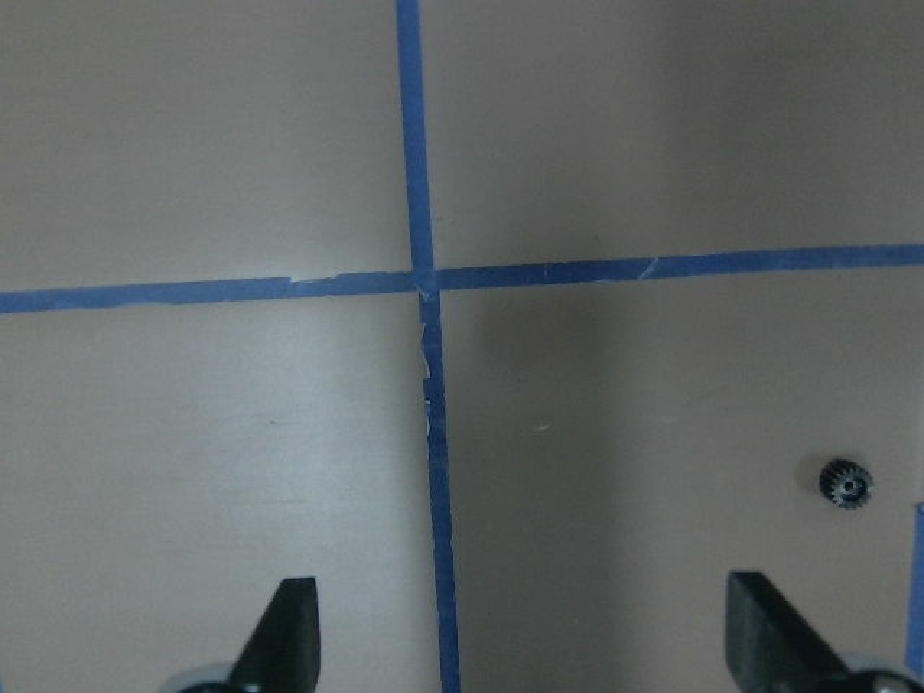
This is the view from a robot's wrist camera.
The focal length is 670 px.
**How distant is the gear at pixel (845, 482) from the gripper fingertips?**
Around 23.4 cm, I'd say.

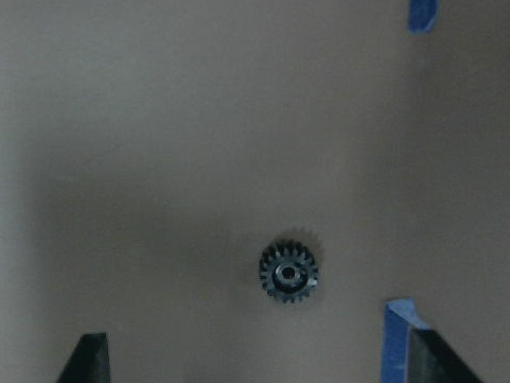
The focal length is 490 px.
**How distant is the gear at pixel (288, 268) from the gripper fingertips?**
Around 3.7 cm, I'd say.

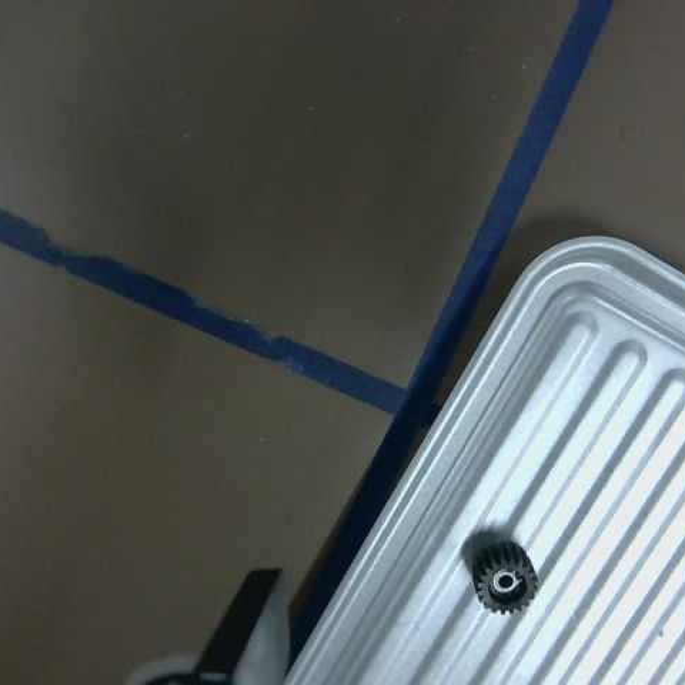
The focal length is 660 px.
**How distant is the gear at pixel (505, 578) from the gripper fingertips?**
Around 7.5 cm, I'd say.

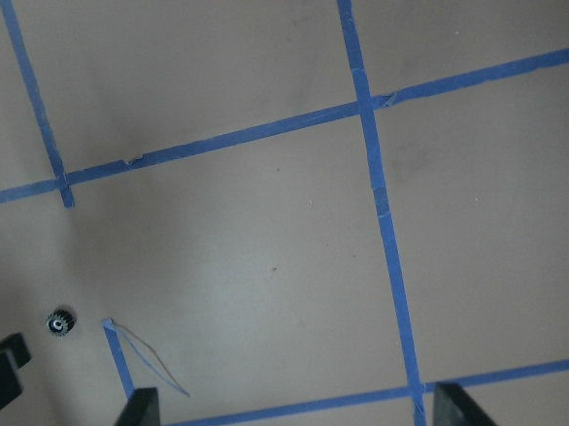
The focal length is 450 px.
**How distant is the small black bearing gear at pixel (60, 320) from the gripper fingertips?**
Around 29.7 cm, I'd say.

